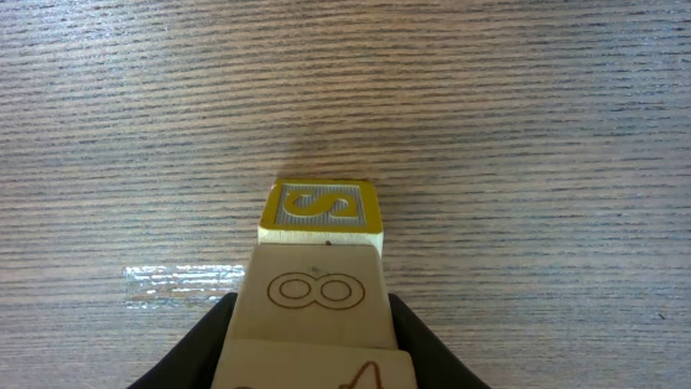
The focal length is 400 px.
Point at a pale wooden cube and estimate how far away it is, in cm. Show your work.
Pixel: (313, 301)
Edge pixels: (240, 290), (387, 297)
Size in pixels = sqrt((387 - 240)^2 + (297 - 290)^2) = 147 px
Real size ≈ 2.9 cm
Depth = focal length * real size / size in pixels = 400 * 2.9 / 147 = 7.9 cm
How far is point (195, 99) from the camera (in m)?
0.114
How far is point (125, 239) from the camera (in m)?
0.134
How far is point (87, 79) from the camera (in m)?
0.113
